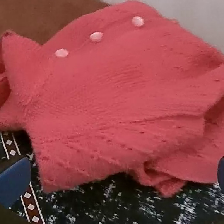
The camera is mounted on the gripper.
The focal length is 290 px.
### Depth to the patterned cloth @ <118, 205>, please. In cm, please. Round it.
22 centimeters

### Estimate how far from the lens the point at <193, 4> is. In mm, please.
323 millimeters

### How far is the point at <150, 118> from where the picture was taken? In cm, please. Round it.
20 centimeters

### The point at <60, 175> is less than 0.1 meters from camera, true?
no

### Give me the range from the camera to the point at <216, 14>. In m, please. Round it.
0.31 meters

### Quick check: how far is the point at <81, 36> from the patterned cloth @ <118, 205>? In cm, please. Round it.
15 centimeters

